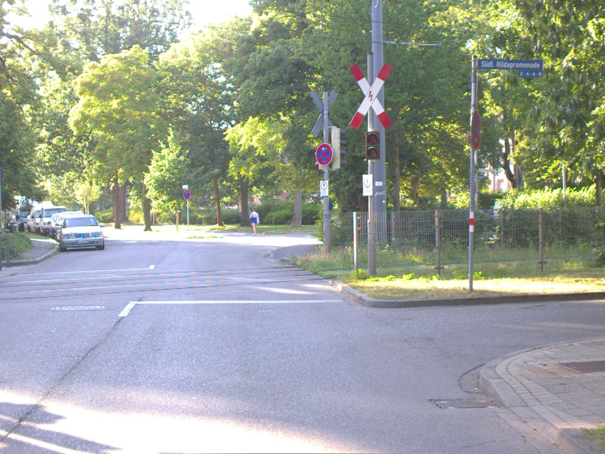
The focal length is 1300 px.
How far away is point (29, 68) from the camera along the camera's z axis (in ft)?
156

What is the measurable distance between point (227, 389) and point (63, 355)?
306cm

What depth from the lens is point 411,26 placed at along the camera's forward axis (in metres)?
38.5

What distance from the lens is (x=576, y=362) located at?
477 inches

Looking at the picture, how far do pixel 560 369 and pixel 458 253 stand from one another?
782 inches

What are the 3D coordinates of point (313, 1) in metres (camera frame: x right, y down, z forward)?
(0.33, -6.52, 37.72)

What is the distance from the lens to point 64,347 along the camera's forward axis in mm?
14518

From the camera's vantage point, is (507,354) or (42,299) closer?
(507,354)

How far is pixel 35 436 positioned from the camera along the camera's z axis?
895 centimetres

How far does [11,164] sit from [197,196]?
20252mm

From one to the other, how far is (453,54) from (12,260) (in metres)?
14.5

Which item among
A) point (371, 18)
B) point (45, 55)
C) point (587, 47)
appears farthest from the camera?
point (45, 55)

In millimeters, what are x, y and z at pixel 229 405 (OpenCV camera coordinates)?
(-582, 1417, 10363)

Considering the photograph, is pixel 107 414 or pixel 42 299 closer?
pixel 107 414

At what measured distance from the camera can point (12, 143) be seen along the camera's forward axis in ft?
178

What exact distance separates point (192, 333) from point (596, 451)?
8.64m

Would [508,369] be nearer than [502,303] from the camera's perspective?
Yes

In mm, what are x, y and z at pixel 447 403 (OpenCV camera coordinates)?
(1166, 1410, 10427)

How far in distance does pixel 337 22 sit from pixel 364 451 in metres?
31.5

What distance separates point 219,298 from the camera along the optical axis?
21692 millimetres

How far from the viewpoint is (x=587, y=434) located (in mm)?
8872

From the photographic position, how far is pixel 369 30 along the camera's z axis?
38.1 metres

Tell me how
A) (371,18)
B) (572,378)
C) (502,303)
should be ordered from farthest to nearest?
1. (371,18)
2. (502,303)
3. (572,378)
